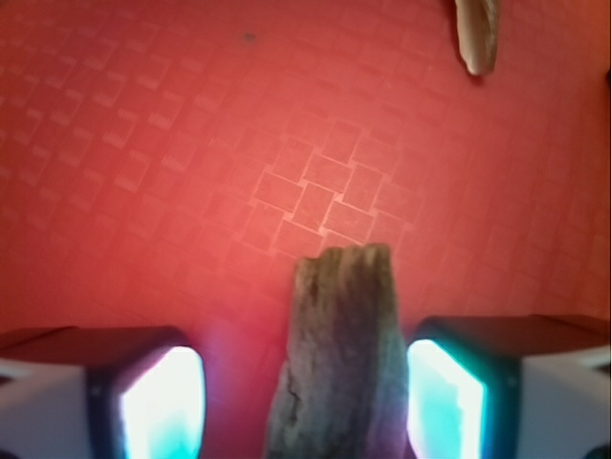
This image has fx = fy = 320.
[request] Tell me the distance from the viewpoint to the spot at (593,54).
[reply] 87 mm.
